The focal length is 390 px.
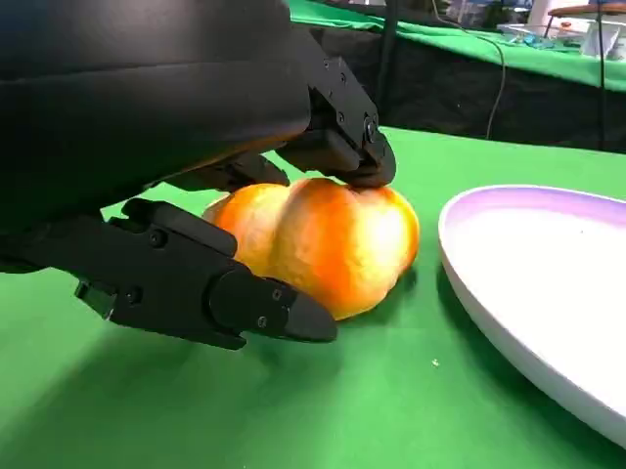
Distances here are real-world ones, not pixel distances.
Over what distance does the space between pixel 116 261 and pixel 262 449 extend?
7.1 cm

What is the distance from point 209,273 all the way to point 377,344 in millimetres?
84

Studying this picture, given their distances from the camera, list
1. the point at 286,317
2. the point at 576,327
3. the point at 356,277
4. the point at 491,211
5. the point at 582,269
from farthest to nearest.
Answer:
the point at 491,211, the point at 582,269, the point at 576,327, the point at 356,277, the point at 286,317

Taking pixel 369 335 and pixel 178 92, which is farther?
pixel 369 335

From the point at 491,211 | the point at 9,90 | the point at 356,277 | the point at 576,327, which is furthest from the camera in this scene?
the point at 491,211

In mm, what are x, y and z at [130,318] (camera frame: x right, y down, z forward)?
(-40, 18, 81)

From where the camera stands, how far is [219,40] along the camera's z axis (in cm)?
6.9

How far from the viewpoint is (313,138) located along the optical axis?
0.12m

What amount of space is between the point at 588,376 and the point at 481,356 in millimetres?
39

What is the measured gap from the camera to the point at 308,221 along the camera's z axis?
13.6 cm

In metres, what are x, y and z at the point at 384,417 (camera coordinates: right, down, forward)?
(0.022, 0.059, 0.124)

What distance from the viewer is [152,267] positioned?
0.09m

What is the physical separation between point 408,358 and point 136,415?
0.10 m

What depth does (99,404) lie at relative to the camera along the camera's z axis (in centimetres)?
12.0

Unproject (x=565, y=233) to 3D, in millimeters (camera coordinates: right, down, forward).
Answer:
(156, -2, 241)

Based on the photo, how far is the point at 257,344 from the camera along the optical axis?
0.15 m

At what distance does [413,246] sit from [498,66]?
28.24 inches

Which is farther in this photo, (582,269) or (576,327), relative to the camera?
(582,269)

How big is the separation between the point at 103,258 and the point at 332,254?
3.02 inches

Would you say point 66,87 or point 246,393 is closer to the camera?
point 66,87

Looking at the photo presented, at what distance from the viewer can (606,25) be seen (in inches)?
28.57

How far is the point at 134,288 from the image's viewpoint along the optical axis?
0.08 metres

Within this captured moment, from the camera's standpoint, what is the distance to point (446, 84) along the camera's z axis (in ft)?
2.52
